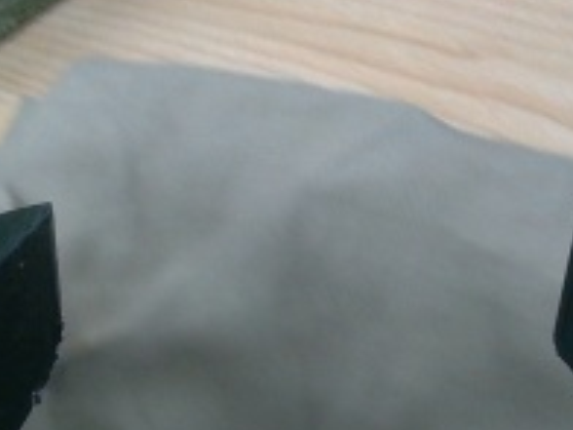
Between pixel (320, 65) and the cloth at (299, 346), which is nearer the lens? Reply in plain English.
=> Out of the cloth at (299, 346) and pixel (320, 65), closest to the camera is the cloth at (299, 346).
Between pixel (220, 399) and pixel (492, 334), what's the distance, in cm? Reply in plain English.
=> Measured point to point, pixel (220, 399) and pixel (492, 334) are 6.4 centimeters apart.
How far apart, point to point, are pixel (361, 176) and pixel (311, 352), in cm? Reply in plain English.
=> Straight-line distance, pixel (361, 176) to pixel (311, 352): 5.3 centimeters.
